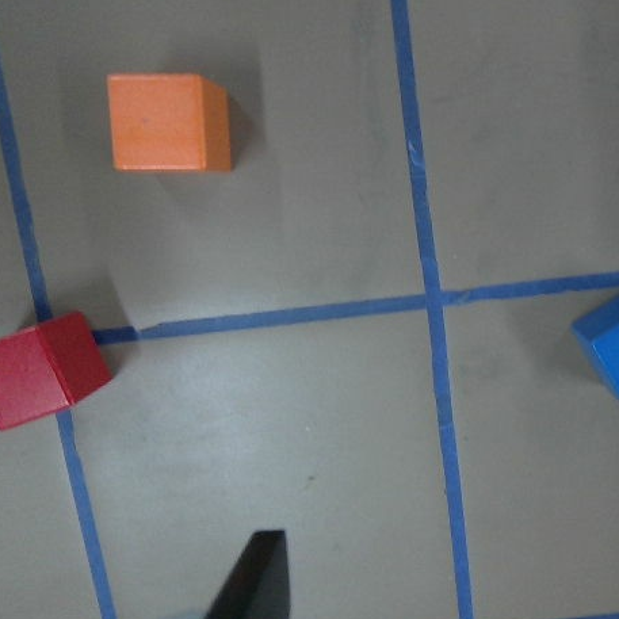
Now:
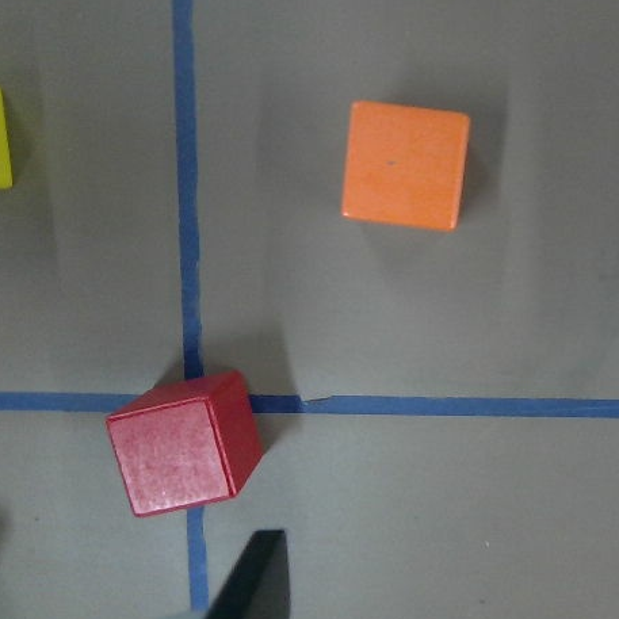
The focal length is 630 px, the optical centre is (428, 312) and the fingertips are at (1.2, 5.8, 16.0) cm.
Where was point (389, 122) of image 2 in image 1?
[138, 88]
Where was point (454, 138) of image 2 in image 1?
[190, 94]
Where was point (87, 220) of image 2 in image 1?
out of view
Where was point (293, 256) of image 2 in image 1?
[108, 211]
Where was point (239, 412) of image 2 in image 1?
[79, 342]
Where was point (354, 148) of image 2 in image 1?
[114, 113]
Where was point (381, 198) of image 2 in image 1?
[143, 150]
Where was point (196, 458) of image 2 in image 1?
[40, 378]
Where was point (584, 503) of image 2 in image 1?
[380, 386]
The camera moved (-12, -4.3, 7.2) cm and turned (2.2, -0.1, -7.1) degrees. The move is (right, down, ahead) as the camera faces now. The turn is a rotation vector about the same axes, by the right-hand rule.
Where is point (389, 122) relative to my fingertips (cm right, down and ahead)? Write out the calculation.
Same point in image 1: (138, 88)
Lens distortion: small
With the camera's turn undone = (138, 88) rotated by (-2.2, 0.1, 7.1) degrees = (171, 82)
Shift in x = 171 - 389 = -218 px
Pixels from centre = 171 - 428 = -257 px
Depth = (focal length * move right - pixels from centre * move ahead) / shift = (630 * (-12) - (-257) * 7.2) / (-218) = (-7560 - (-1850.4)) / (-218) = -5709.6 / (-218) = 26.2 cm
Right of the camera = (x - centre x) * depth / focal length = (389 - 428) * 26.2 / 630 = -1.6 cm
Down from the camera = (y - centre y) * depth / focal length = (122 - 312) * 26.2 / 630 = -7.9 cm
From the fingertips = (right, down, depth) - fingertips = (-1.6, -7.9, 26.2) - (1.2, 5.8, 16.0) = (-2.8, -13.7, 10.2) cm
Is that point where the fingertips would close? no
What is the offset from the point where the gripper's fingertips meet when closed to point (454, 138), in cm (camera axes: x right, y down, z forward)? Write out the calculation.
Same point in image 1: (190, 94)
Lens distortion: small
With the camera's turn undone = (190, 94) rotated by (-2.2, 0.1, 7.1) degrees = (221, 94)
Shift in x = 221 - 454 = -233 px
Pixels from centre = 221 - 428 = -207 px
Depth = (focal length * move right - pixels from centre * move ahead) / shift = (630 * (-12) - (-207) * 7.2) / (-233) = (-7560 - (-1490.4)) / (-233) = -6069.6 / (-233) = 26.0 cm
Right of the camera = (x - centre x) * depth / focal length = (454 - 428) * 26.0 / 630 = 1.1 cm
Down from the camera = (y - centre y) * depth / focal length = (138 - 312) * 26.0 / 630 = -7.2 cm
From the fingertips = (right, down, depth) - fingertips = (1.1, -7.2, 26.0) - (1.2, 5.8, 16.0) = (-0.1, -13.0, 10.0) cm
Is that point where the fingertips would close? no
